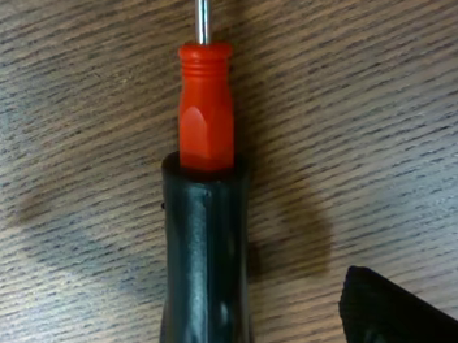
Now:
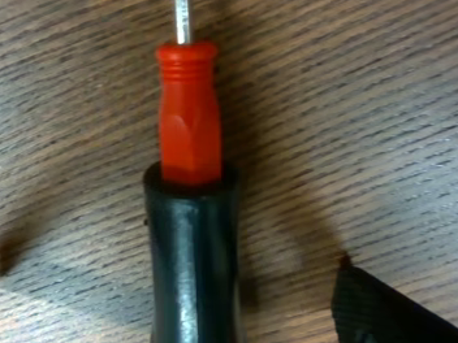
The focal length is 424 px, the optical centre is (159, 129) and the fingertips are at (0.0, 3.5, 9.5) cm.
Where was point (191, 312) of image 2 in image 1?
[202, 288]
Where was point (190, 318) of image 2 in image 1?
[201, 294]
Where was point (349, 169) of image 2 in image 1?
[349, 164]
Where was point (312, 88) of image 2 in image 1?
[317, 89]
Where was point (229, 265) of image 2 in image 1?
[237, 249]
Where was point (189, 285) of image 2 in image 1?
[202, 262]
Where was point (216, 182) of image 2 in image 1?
[229, 170]
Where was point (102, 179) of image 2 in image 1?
[122, 167]
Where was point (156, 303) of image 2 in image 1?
[170, 281]
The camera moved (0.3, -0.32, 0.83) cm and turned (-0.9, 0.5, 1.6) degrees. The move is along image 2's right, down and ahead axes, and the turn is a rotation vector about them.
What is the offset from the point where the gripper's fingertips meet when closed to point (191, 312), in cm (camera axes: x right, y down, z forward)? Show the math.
In image 1: (202, 288)
Lens distortion: small
Corrected for the turn = (202, 288) rotated by (0.9, -0.5, -1.6) degrees = (202, 279)
Parallax in y = 279 - 312 = -33 px
Pixels from centre = 279 - 129 = 150 px
Depth = (focal length * move down - pixels from centre * move ahead) / parallax = (424 * (-0.32) - 150 * 0.83) / (-33) = (-135.68 - 124.5) / (-33) = -260.18 / (-33) = 7.9 cm
Right of the camera = (x - centre x) * depth / focal length = (191 - 159) * 7.9 / 424 = 0.6 cm
Down from the camera = (y - centre y) * depth / focal length = (312 - 129) * 7.9 / 424 = 3.4 cm
Offset = (right, down, depth) - fingertips = (0.6, 3.4, 7.9) - (0.0, 3.5, 9.5) = (0.6, -0.1, -1.6) cm
Is that point where the fingertips would close? yes
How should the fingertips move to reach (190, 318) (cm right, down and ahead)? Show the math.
In image 1: (201, 294)
Lens distortion: small
Corrected for the turn = (201, 294) rotated by (0.9, -0.5, -1.6) degrees = (201, 285)
Parallax in y = 285 - 318 = -33 px
Pixels from centre = 285 - 129 = 156 px
Depth = (focal length * move down - pixels from centre * move ahead) / parallax = (424 * (-0.32) - 156 * 0.83) / (-33) = (-135.68 - 129.48) / (-33) = -265.16 / (-33) = 8.0 cm
Right of the camera = (x - centre x) * depth / focal length = (190 - 159) * 8.0 / 424 = 0.6 cm
Down from the camera = (y - centre y) * depth / focal length = (318 - 129) * 8.0 / 424 = 3.6 cm
Offset = (right, down, depth) - fingertips = (0.6, 3.6, 8.0) - (0.0, 3.5, 9.5) = (0.6, 0.1, -1.5) cm
Is that point where the fingertips would close? yes
